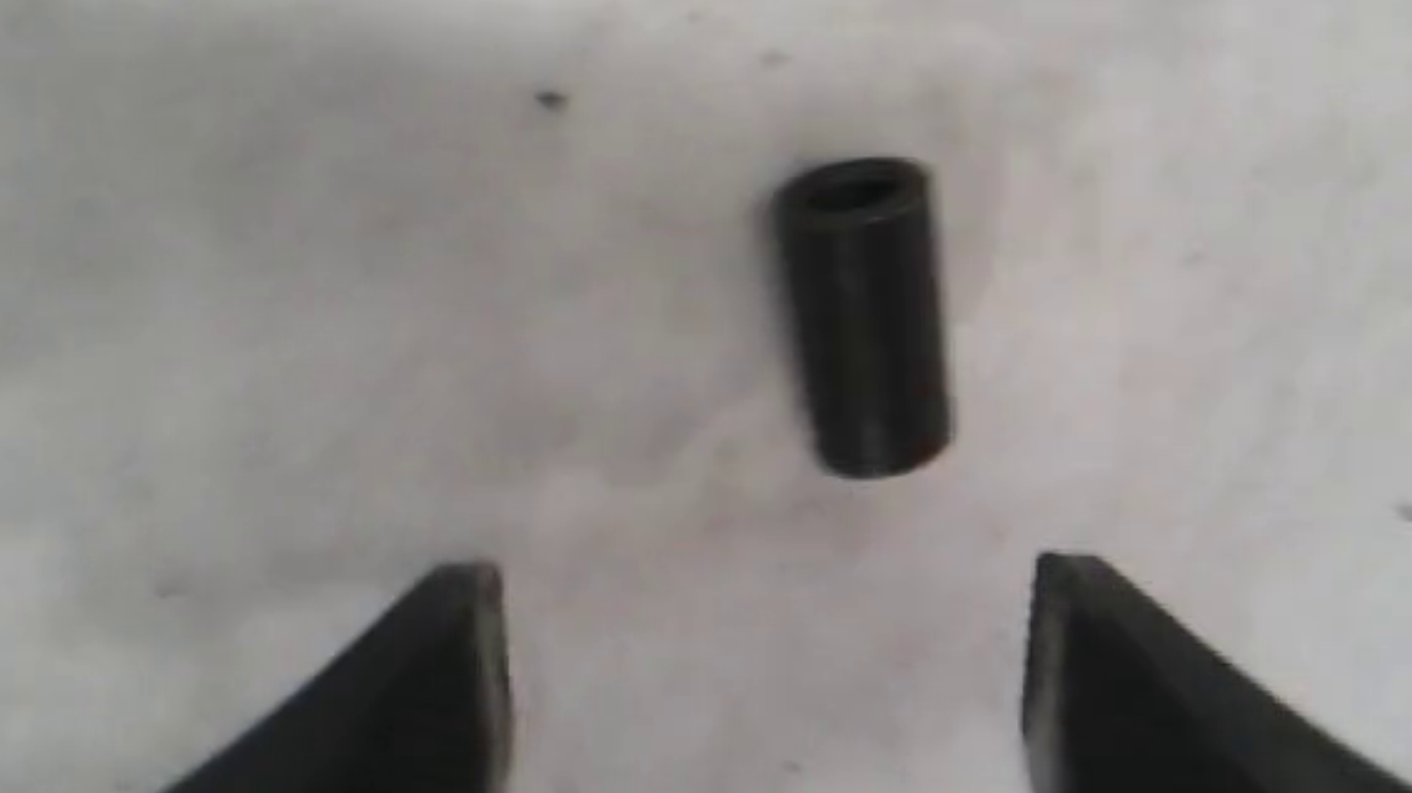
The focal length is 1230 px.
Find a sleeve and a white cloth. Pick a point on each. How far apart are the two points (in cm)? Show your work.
Sleeve: pixel (864, 315), depth ~ 13.5 cm
White cloth: pixel (255, 58), depth ~ 10.5 cm
Difference across the image ~ 5.9 cm
Depth difference = 13.5 - 10.5 = 3.0 cm
Distance = sqrt(difference across the image**2 + depth difference**2) = sqrt(5.9**2 + 3.0**2) = 6.6 cm
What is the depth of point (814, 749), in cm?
16.2
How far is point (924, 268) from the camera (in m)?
0.136
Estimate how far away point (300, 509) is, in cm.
12.0
